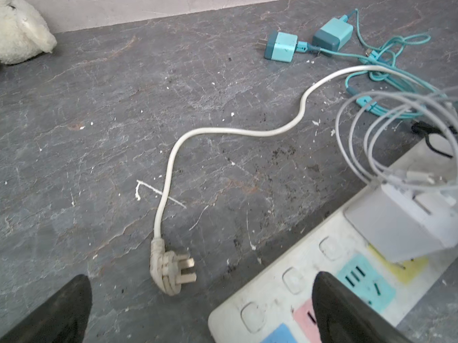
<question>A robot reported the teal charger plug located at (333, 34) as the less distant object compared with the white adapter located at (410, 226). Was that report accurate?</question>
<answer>no</answer>
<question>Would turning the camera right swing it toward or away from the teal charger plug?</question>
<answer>toward</answer>
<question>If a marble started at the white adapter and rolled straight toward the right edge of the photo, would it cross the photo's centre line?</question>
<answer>no</answer>
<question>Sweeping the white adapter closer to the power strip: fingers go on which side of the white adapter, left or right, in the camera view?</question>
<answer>right</answer>
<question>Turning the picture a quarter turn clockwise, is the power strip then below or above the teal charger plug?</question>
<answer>above</answer>
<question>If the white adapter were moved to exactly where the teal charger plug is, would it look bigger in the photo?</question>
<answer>no</answer>
